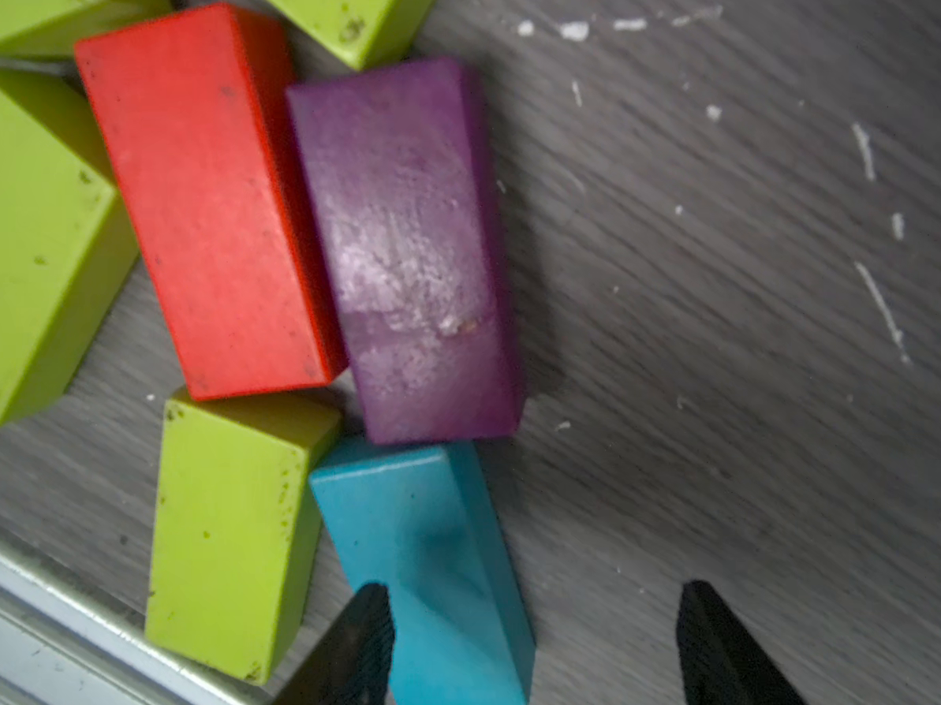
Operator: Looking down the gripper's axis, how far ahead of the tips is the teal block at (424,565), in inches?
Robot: 0.4 in
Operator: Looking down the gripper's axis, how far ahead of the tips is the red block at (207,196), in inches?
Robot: 0.9 in
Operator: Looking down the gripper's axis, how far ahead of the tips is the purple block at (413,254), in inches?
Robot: 0.7 in
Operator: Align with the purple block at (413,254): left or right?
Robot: left
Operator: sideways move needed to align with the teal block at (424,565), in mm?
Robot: left 24 mm
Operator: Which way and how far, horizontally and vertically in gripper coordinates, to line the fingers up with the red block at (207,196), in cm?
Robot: left 5.7 cm, then up 6.4 cm
